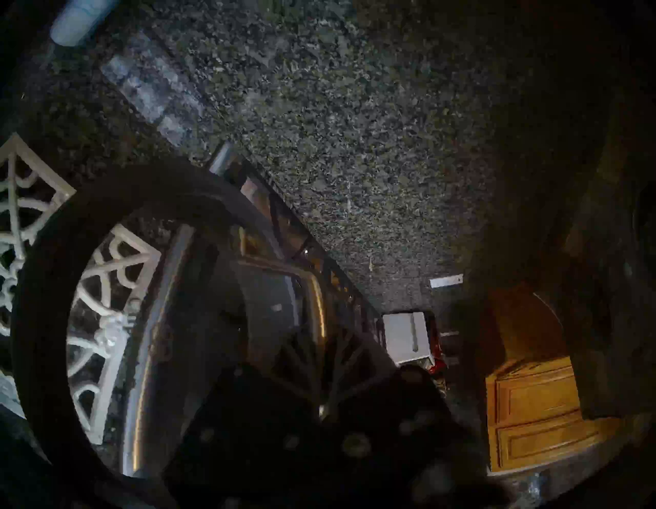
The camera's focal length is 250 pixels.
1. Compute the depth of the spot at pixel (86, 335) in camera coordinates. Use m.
0.149 m
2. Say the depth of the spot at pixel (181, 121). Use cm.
29.6 cm
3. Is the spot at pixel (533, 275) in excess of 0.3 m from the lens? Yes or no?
yes
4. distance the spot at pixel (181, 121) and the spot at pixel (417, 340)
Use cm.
107.8 cm
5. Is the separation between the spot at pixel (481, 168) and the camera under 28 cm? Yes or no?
no
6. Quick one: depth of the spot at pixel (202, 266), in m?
0.261 m
